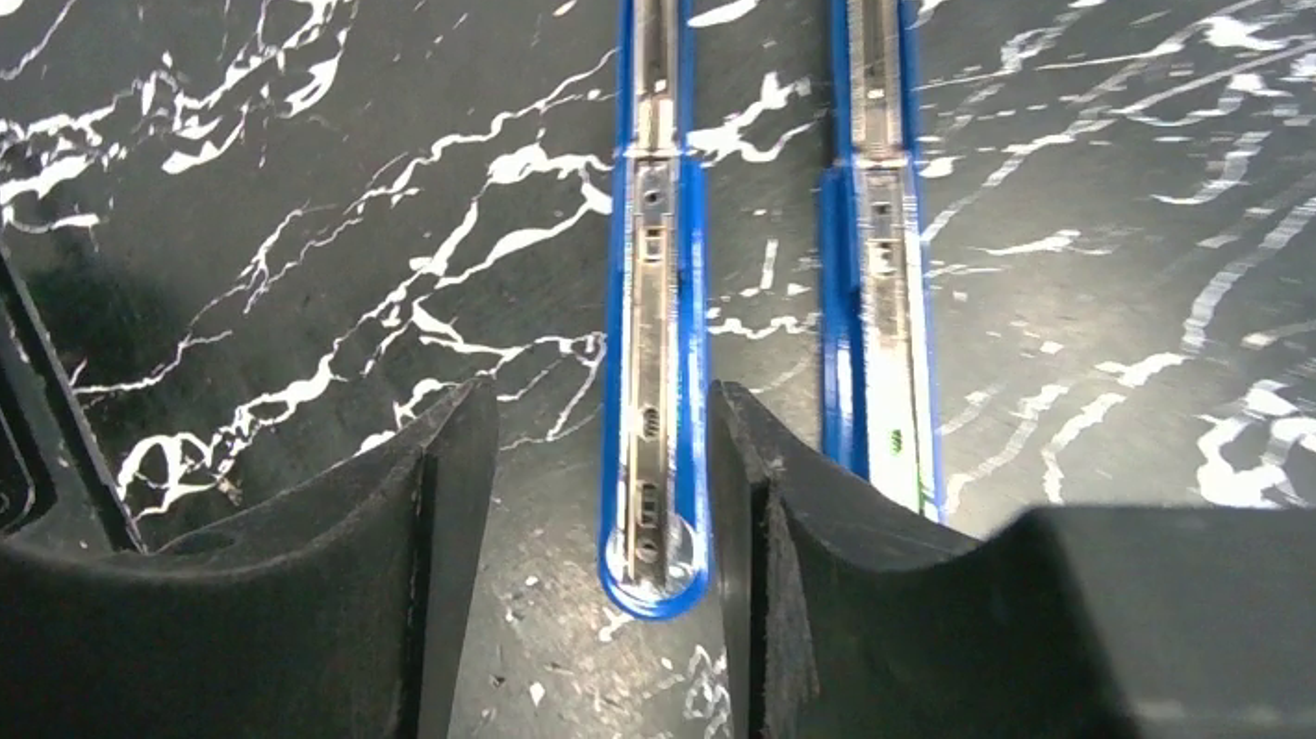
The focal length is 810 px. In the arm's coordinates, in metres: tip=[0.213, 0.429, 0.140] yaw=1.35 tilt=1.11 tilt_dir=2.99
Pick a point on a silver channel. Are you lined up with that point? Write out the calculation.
Silver channel: pixel (651, 360)
Where the gripper would land if lowered vertically: (655, 434)
Error right in the image: about -0.001 m
Error up in the image: about 0.023 m
Image right, in the arm's axes = (cos(yaw), sin(yaw)) = (cos(1.35), sin(1.35)) = (0.219, 0.976)
Image up, in the arm's axes = (-sin(yaw), cos(yaw)) = (-0.976, 0.219)
Move = error right * image right + error up * image up = -0.001 * (0.219, 0.976) + 0.023 * (-0.976, 0.219) = (-0.023, 0.004) m
New position = tip + move = (0.213, 0.429) + (-0.023, 0.004) = (0.190, 0.433) m
Distance to move = sqrt((-0.023)^2 + 0.004^2) = 0.023 m
Lined up (within 0.02 m)? 0.023 >= 0.02, so no
